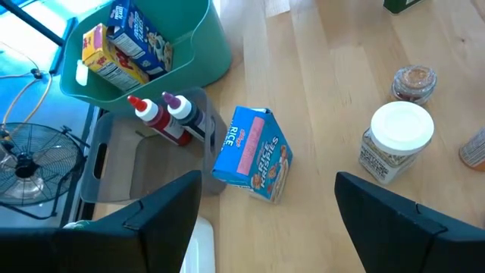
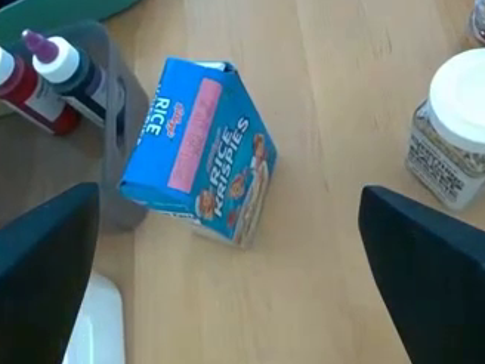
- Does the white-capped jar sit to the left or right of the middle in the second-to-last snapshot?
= right
